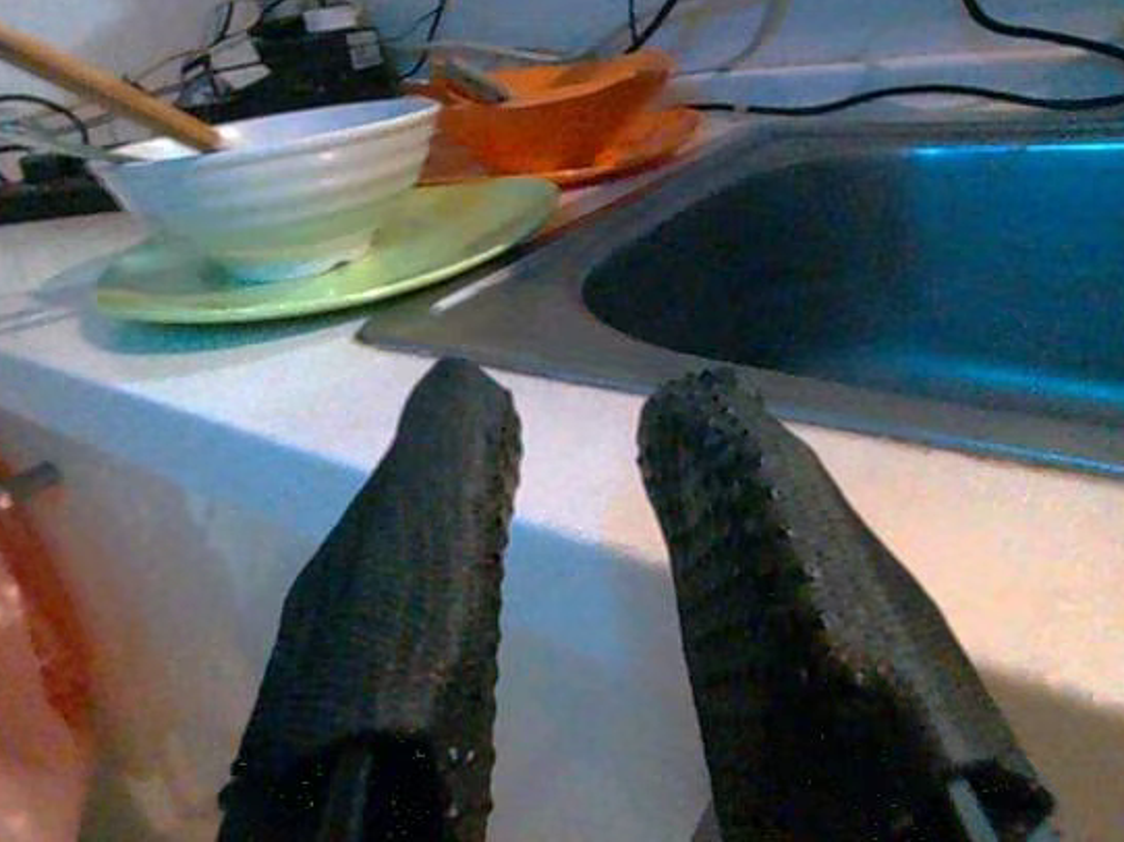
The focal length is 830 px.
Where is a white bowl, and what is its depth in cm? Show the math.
Position in the image: (283, 204)
Edge pixels: (145, 219), (417, 174)
Size in pixels = √((417 - 145)² + (219 - 174)²) = 276 px
Actual size ≈ 12.1 cm
Distance from the camera = focal length · actual size / size in pixels = 830 · 12.1 / 276 = 36.4 cm
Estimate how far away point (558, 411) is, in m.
0.24
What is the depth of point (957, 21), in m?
0.57
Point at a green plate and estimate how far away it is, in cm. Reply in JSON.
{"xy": [438, 231], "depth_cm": 43.2}
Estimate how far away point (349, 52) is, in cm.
83.4
